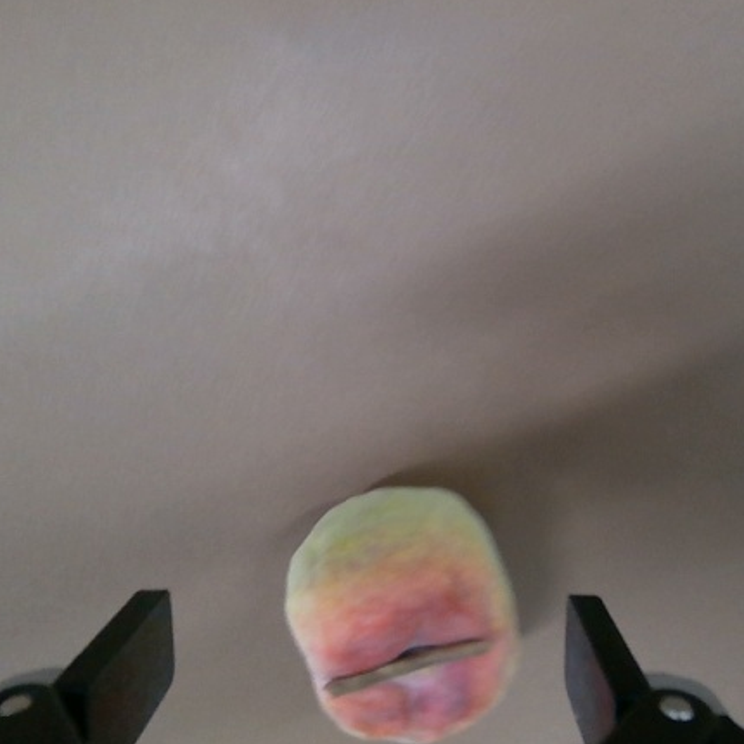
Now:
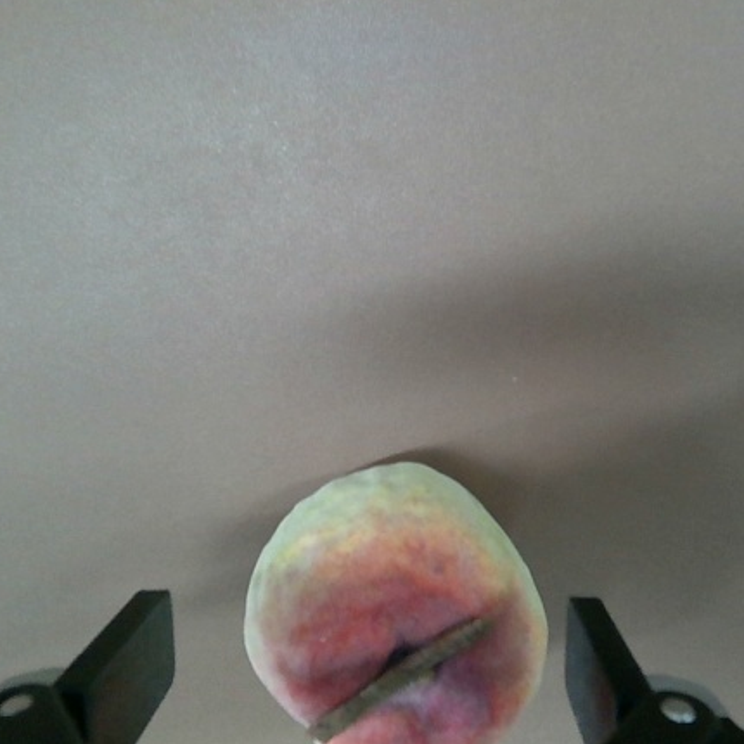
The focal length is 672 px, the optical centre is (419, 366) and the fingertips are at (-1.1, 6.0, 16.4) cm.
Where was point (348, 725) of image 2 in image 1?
[358, 689]
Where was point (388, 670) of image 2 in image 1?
[403, 658]
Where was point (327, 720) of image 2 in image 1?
[345, 682]
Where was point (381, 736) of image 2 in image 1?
[377, 704]
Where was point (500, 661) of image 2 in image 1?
[483, 673]
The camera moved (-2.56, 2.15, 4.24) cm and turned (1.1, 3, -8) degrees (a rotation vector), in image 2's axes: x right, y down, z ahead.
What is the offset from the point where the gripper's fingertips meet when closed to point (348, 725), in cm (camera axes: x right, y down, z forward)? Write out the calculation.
In image 1: (358, 689)
Lens distortion: small
Without the rotation = (358, 689) rotated by (-1.1, -3, 8) degrees = (276, 693)
Disparity in x = 276 - 348 = -72 px
Pixels from centre = 276 - 419 = -143 px
Depth = (focal length * move right - pixels from centre * move ahead) / disparity = (672 * (-2.56) - (-143) * 4.24) / (-72) = (-1720.32 - (-606.32)) / (-72) = -1114 / (-72) = 15.5 cm
Right of the camera = (x - centre x) * depth / focal length = (348 - 419) * 15.5 / 672 = -1.6 cm
Down from the camera = (y - centre y) * depth / focal length = (725 - 366) * 15.5 / 672 = 8.3 cm
From the fingertips = (right, down, depth) - fingertips = (-1.6, 8.3, 15.5) - (-1.1, 6.0, 16.4) = (-0.5, 2.3, -0.9) cm
Between the fingers? no
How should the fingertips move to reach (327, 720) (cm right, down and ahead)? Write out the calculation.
In image 1: (345, 682)
Lens distortion: small
Without the rotation = (345, 682) rotated by (-1.1, -3, 8) degrees = (263, 685)
Disparity in x = 263 - 327 = -64 px
Pixels from centre = 263 - 419 = -156 px
Depth = (focal length * move right - pixels from centre * move ahead) / disparity = (672 * (-2.56) - (-156) * 4.24) / (-64) = (-1720.32 - (-661.44)) / (-64) = -1058.88 / (-64) = 16.5 cm
Right of the camera = (x - centre x) * depth / focal length = (327 - 419) * 16.5 / 672 = -2.3 cm
Down from the camera = (y - centre y) * depth / focal length = (720 - 366) * 16.5 / 672 = 8.7 cm
From the fingertips = (right, down, depth) - fingertips = (-2.3, 8.7, 16.5) - (-1.1, 6.0, 16.4) = (-1.2, 2.7, 0.1) cm
Between the fingers? no
